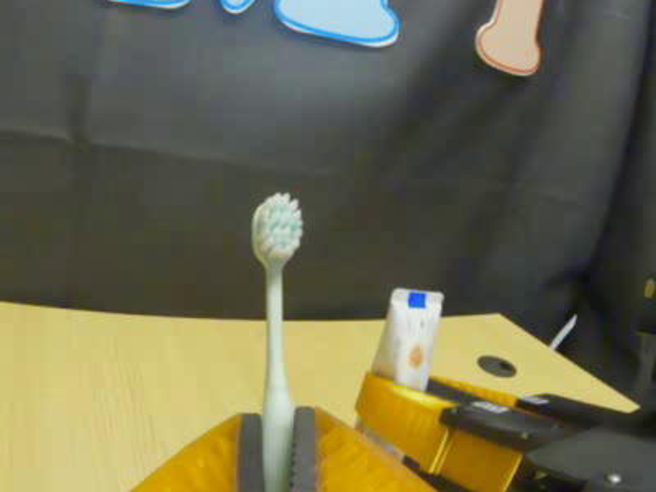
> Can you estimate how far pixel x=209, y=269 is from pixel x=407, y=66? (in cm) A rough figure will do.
46
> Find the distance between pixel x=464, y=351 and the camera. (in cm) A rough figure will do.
75
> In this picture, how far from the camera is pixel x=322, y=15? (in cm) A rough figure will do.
67
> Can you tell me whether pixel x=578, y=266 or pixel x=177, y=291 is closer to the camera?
pixel x=177, y=291
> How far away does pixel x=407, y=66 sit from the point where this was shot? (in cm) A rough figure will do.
75
